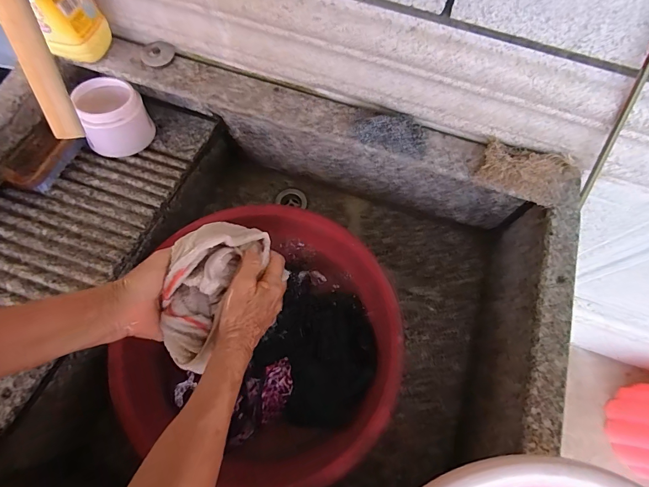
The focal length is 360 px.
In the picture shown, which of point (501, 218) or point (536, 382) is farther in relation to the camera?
point (501, 218)

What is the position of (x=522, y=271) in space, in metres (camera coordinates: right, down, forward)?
(0.281, 0.040, 0.514)

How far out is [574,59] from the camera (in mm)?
359

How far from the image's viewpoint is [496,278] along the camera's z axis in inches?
23.62

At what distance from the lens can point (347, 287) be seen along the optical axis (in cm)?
55.4

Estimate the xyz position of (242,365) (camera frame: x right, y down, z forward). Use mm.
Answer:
(-78, 115, 344)

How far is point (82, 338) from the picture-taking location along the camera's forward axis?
339 mm

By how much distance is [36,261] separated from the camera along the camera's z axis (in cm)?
47.9

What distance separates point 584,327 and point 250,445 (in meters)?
0.879

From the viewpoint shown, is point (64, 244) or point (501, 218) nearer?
point (64, 244)

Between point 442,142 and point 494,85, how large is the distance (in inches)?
4.06

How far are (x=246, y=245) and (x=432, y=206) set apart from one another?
1.242ft

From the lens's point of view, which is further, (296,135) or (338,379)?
(296,135)

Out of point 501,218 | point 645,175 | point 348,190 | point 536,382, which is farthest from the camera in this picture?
point 348,190

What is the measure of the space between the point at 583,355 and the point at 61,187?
1400mm

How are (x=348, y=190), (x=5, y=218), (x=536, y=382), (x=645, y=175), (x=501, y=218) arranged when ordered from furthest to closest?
(x=348, y=190) → (x=501, y=218) → (x=5, y=218) → (x=645, y=175) → (x=536, y=382)

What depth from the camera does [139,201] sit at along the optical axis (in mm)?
538

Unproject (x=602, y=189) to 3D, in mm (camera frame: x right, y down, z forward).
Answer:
(383, -74, 498)

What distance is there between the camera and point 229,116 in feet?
2.006

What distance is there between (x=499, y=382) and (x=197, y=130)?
597 mm

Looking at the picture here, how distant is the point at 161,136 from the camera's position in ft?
1.973

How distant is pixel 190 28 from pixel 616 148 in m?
0.554

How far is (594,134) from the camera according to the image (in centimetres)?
42.8
